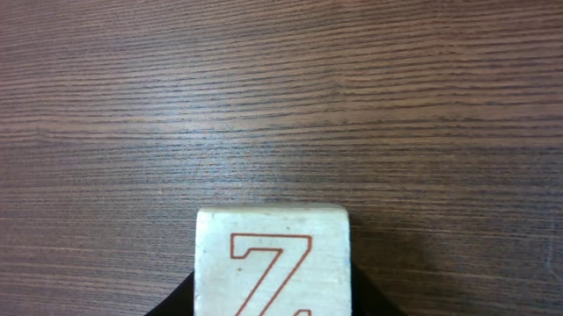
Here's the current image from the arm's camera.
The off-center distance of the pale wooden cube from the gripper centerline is 1 mm left.
